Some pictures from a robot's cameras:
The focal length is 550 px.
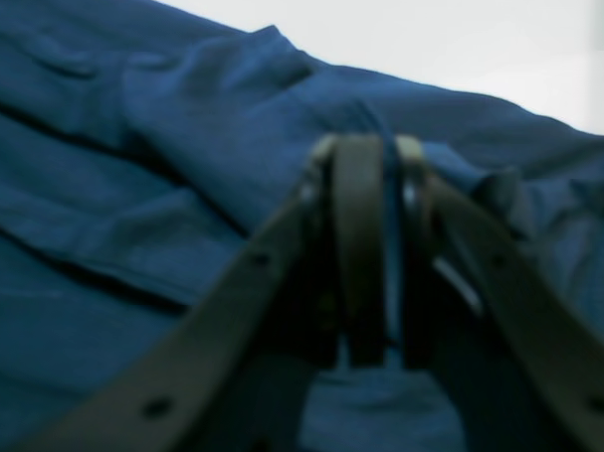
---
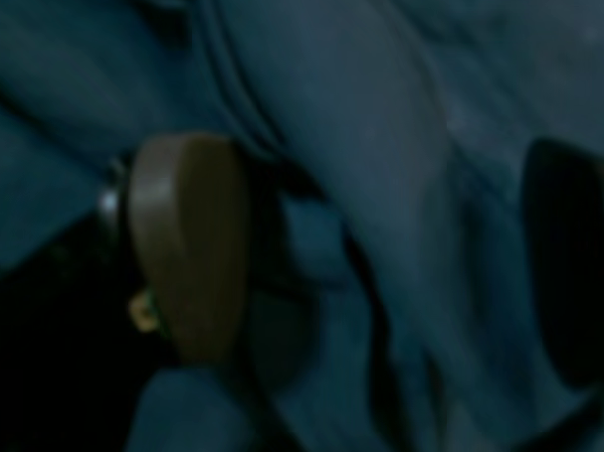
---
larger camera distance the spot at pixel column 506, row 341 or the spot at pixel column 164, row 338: The spot at pixel column 506, row 341
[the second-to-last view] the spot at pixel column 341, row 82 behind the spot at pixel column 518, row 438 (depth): 18.4 cm
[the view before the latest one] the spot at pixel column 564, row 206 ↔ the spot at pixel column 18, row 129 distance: 24.5 cm
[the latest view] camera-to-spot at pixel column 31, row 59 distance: 11.2 cm
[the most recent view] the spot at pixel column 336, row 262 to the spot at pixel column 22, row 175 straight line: 6.6 cm
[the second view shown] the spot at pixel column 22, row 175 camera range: 12.0 cm
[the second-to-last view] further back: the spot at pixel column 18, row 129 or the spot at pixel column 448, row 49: The spot at pixel column 448, row 49
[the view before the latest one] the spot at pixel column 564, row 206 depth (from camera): 24.9 cm
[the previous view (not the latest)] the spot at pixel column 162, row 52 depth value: 25.0 cm
